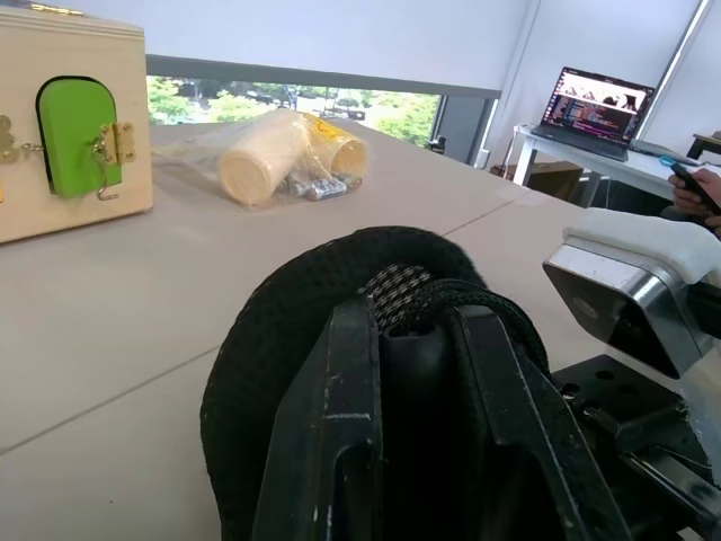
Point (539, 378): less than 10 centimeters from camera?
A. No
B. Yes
B
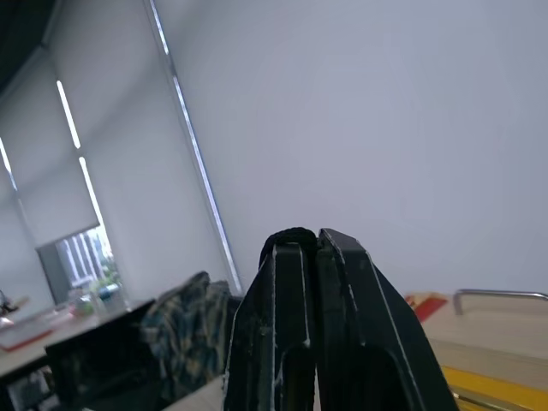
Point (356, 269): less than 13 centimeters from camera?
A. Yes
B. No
A
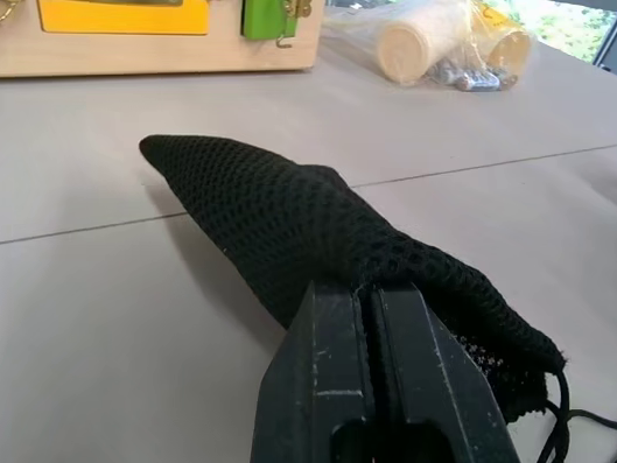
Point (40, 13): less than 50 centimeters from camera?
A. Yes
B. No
A
